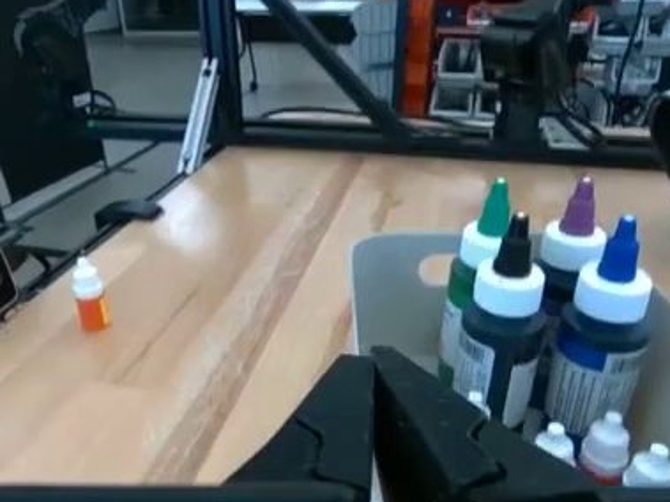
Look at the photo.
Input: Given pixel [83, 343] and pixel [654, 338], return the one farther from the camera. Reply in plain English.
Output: pixel [83, 343]
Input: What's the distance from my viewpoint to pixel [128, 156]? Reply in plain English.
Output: 3291 millimetres, roughly.
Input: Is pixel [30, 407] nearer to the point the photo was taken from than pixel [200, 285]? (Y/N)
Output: Y
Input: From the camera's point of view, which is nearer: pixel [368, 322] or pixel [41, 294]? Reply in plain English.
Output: Pixel [368, 322].
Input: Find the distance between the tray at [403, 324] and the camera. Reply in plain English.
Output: The depth is 327 millimetres.
